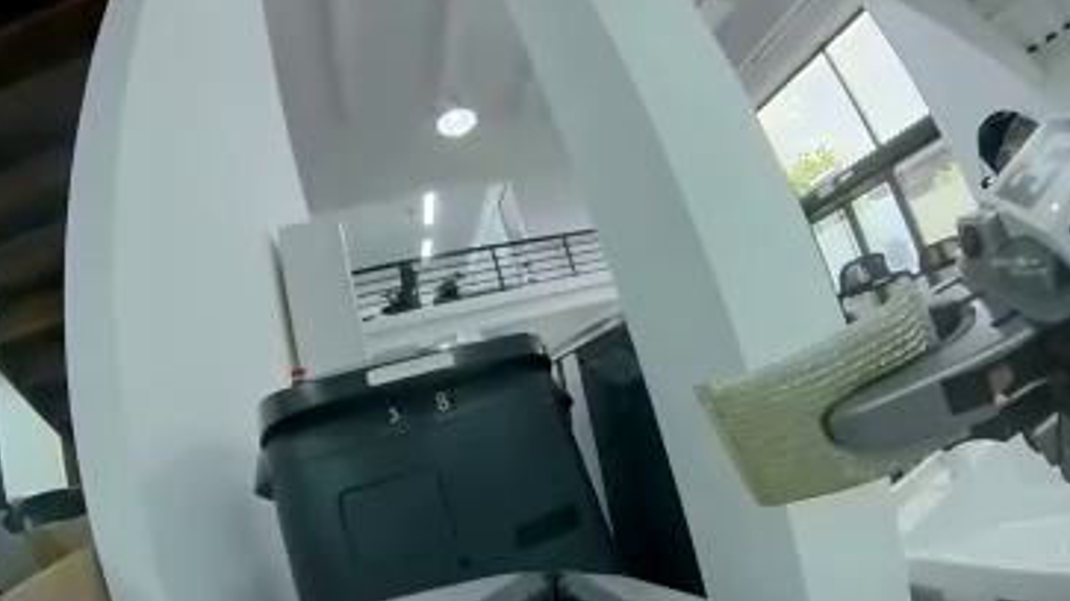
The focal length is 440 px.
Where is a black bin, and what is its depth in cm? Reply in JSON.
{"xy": [422, 472], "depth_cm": 68.8}
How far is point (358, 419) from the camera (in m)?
0.675
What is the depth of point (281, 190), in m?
2.267
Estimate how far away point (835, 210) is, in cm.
582.5
